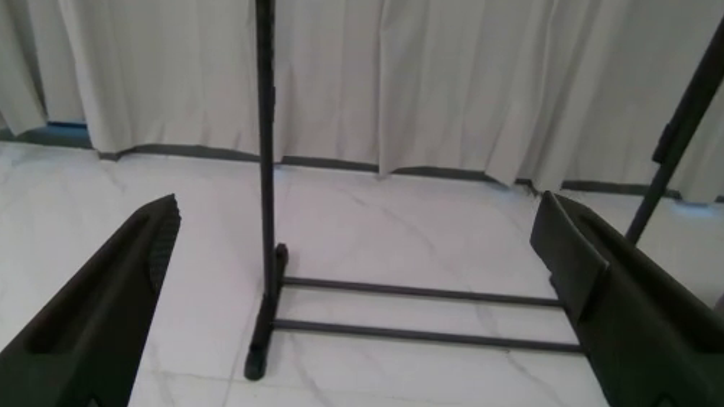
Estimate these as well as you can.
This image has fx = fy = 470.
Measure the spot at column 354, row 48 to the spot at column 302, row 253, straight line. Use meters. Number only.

0.69

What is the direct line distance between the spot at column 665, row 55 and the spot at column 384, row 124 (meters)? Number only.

0.86

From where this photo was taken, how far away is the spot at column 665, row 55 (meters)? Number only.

1.50

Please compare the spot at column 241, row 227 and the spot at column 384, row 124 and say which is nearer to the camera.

spot at column 241, row 227

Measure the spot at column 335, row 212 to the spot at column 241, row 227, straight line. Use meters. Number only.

0.29

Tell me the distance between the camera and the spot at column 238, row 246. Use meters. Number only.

1.25

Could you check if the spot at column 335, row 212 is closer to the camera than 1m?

No.

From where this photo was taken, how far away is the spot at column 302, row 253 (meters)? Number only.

1.26

